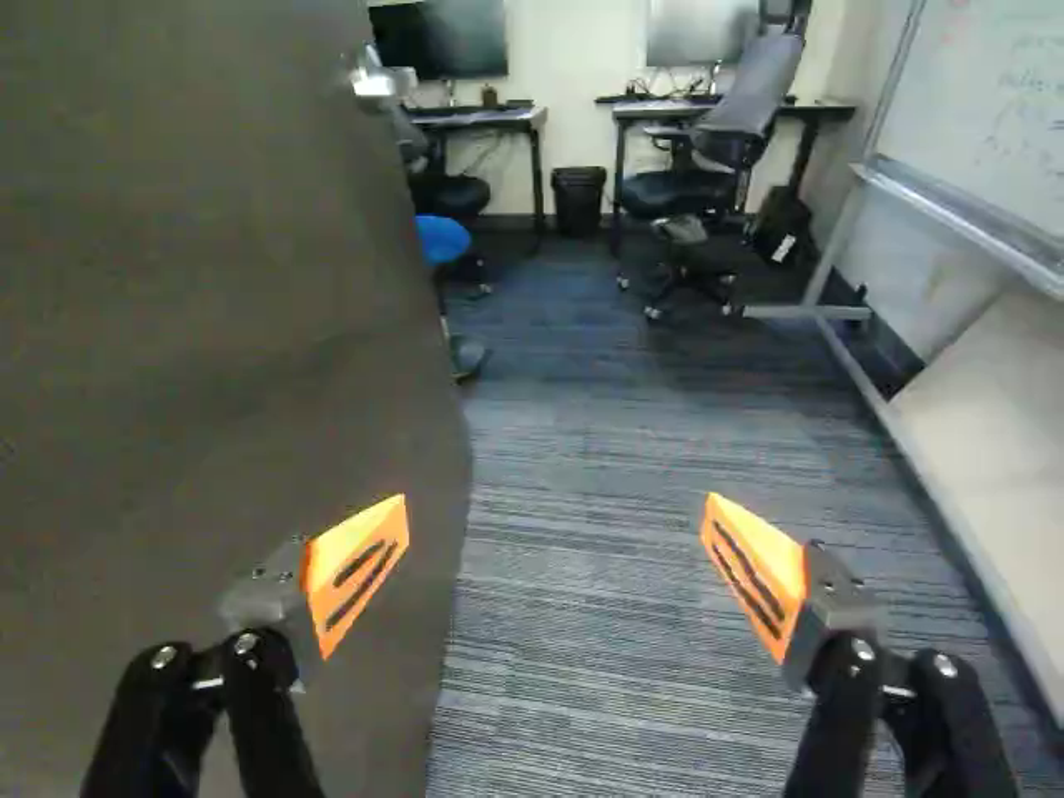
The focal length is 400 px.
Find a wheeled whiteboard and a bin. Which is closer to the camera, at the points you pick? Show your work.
Wheeled whiteboard: pixel (983, 167), depth ≈ 91.7 cm
Bin: pixel (577, 200), depth ≈ 269.4 cm
Depths: 91.7 < 269.4
Closer to the camera: wheeled whiteboard
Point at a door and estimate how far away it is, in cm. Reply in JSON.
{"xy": [200, 333], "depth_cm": 30.9}
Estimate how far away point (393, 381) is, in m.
0.685
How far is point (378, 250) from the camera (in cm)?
64.3
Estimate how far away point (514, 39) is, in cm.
232.6
